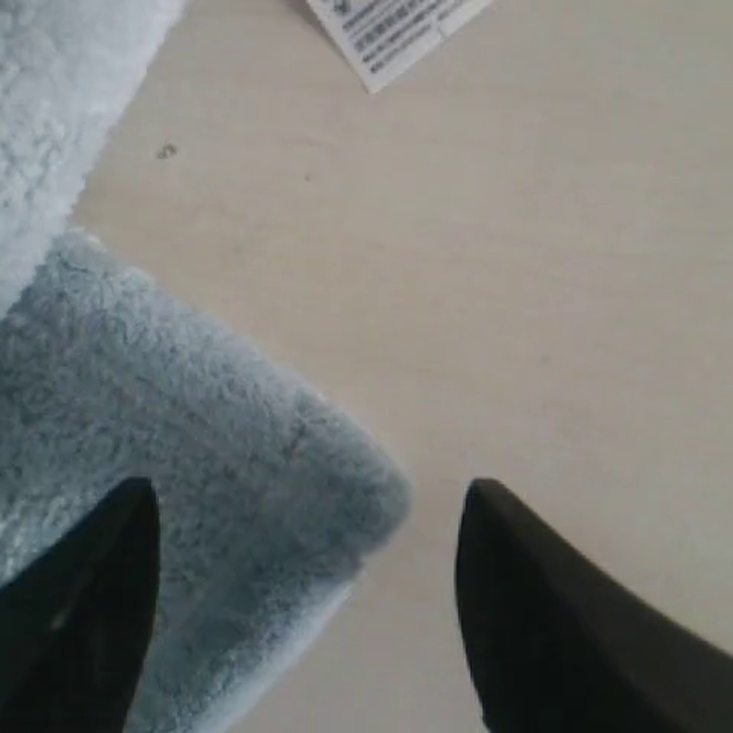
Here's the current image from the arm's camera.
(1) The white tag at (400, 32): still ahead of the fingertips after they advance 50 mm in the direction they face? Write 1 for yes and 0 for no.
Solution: 0
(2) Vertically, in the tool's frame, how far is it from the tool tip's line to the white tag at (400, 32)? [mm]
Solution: Up by 75 mm
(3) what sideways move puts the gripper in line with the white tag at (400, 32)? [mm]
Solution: Right by 15 mm
